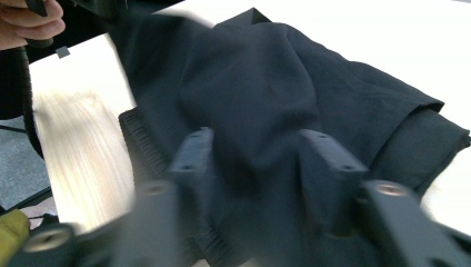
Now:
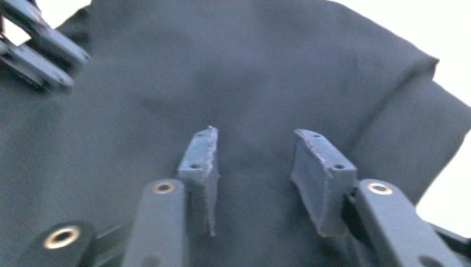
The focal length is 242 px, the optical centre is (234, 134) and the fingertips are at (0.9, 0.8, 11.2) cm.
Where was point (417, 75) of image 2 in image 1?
[422, 109]
